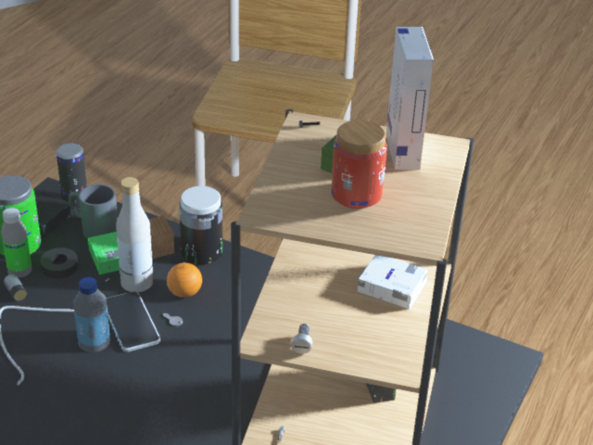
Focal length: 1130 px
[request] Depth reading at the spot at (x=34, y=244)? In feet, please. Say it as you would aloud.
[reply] seven feet
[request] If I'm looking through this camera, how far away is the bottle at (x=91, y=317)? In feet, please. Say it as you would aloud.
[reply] six feet
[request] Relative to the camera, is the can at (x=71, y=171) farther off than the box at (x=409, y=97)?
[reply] yes
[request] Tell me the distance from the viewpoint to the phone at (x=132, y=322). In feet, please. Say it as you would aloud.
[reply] seven feet
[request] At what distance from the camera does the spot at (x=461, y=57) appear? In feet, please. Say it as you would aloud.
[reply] fifteen feet
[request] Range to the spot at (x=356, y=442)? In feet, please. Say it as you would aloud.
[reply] six feet
